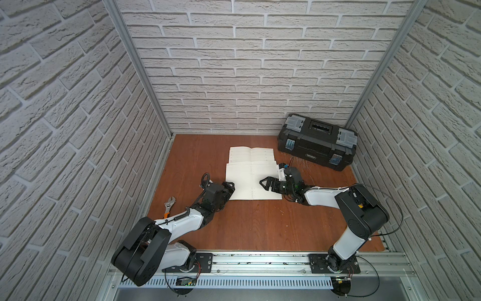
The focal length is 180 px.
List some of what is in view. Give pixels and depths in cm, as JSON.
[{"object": "black grey toolbox", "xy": [329, 146], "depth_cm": 94.9}]
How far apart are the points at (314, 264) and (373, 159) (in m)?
0.621
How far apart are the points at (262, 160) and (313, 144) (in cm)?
29.5
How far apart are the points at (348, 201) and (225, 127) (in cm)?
89.4
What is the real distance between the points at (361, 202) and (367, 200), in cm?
4.1
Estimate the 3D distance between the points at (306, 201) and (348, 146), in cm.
43.9
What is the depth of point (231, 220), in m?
0.871
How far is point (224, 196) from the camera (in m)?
0.801
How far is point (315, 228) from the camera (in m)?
0.854
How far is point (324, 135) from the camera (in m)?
0.993
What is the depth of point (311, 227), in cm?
85.7
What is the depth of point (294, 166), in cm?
109.0
